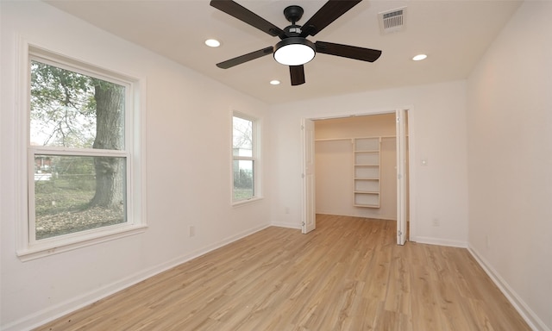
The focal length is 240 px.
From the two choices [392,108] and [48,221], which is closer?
[48,221]

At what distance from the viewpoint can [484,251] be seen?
2.88 m

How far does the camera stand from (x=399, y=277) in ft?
8.70

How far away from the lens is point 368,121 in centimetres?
573

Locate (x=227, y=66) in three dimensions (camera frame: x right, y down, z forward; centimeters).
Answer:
(-45, -91, 224)

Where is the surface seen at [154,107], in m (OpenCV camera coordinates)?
(-1.38, -0.67, 2.79)

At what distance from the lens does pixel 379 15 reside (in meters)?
2.10

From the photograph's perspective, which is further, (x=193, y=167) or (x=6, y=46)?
(x=193, y=167)

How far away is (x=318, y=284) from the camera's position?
252cm

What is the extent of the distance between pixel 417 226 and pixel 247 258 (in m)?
2.72

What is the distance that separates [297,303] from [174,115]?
2.50 m

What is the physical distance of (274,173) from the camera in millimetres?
5086

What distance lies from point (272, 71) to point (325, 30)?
1093mm

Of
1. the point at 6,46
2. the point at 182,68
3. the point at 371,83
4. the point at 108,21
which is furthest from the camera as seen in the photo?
the point at 371,83

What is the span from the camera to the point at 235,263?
3.06m

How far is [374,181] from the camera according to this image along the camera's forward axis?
570cm

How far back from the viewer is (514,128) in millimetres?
2104

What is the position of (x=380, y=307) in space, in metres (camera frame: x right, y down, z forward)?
(0.90, 1.22, 2.11)

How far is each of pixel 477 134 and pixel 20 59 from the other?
4657 mm

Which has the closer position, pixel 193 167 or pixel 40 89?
pixel 40 89

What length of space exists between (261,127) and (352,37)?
2652 mm

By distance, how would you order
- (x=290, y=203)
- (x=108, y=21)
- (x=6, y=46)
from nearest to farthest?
(x=6, y=46) → (x=108, y=21) → (x=290, y=203)

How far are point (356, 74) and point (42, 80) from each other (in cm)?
341
